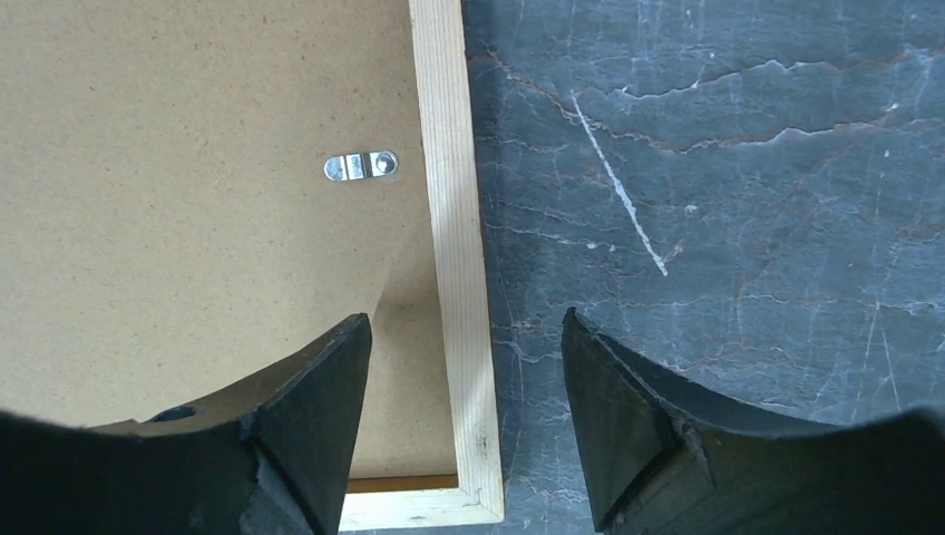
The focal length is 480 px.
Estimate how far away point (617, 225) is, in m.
0.163
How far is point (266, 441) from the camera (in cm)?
7.3
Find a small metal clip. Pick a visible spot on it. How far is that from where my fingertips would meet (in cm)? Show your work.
Where the fingertips would meet: pixel (464, 323), depth ≈ 15.0 cm
Small metal clip: pixel (346, 167), depth ≈ 16.0 cm
Forward = object depth − fingertip depth = 16.0 − 15.0 = 1.0 cm
Right of the fingertips ≈ -4.0 cm
Down from the fingertips ≈ -5.0 cm
Distance = √(forward² + right² + down²) = √(1.0² + (-4.0)² + (-5.0)²) = 6.5 cm
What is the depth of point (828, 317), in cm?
16.7
